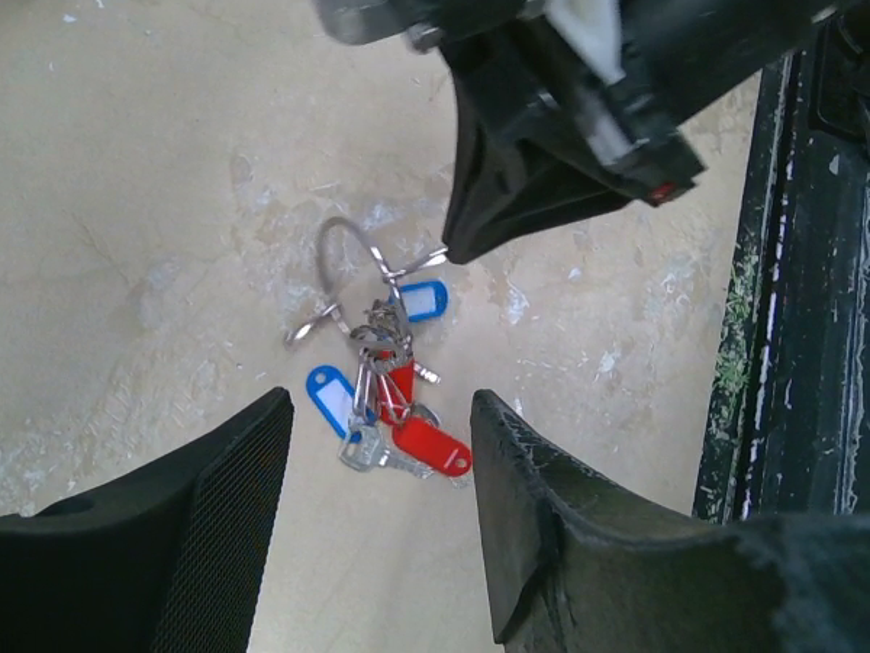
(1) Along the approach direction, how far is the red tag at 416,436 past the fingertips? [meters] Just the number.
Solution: 0.081
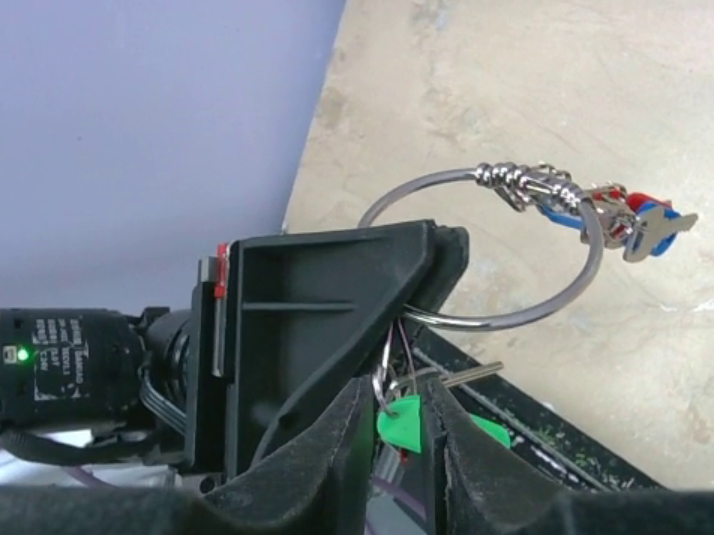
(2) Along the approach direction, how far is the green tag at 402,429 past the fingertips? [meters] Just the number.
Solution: 0.012
